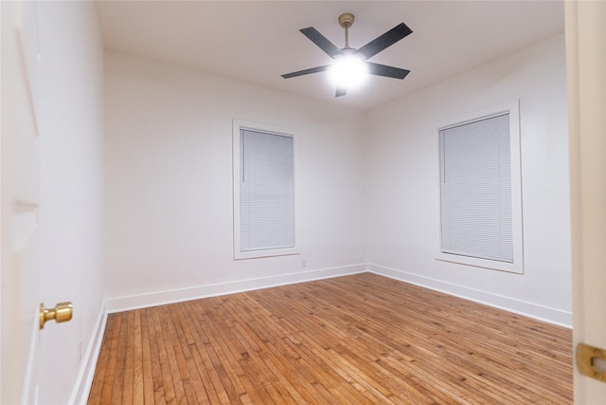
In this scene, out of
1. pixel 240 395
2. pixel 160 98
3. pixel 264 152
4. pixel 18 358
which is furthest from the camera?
pixel 264 152

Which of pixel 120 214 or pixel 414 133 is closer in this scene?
pixel 120 214

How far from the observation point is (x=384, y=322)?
284 centimetres

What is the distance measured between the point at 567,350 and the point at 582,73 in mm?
2867

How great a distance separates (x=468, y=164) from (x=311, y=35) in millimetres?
2593

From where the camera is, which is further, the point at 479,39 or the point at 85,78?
the point at 479,39

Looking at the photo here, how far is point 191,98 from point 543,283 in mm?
4510

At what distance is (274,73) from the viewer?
3.69 metres

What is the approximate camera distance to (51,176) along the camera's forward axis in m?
1.20

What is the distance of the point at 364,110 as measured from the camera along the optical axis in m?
5.08

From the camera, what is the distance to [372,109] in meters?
5.00

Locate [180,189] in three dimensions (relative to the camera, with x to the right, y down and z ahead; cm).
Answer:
(-152, -16, 351)

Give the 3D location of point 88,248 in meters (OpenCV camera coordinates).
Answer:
(-1.54, 0.33, 2.04)

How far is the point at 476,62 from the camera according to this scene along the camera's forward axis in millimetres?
3381

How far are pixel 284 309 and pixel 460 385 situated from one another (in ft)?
5.98

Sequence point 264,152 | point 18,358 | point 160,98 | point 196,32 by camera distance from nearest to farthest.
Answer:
point 18,358 → point 196,32 → point 160,98 → point 264,152

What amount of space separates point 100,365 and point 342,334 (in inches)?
74.8

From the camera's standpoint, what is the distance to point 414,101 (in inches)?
169

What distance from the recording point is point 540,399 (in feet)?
5.58

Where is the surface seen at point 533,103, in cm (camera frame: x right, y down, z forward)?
(245, -104, 300)

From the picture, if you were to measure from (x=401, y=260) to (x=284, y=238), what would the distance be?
1.86m

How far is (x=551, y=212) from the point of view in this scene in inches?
113

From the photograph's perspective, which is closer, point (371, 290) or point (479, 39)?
point (479, 39)
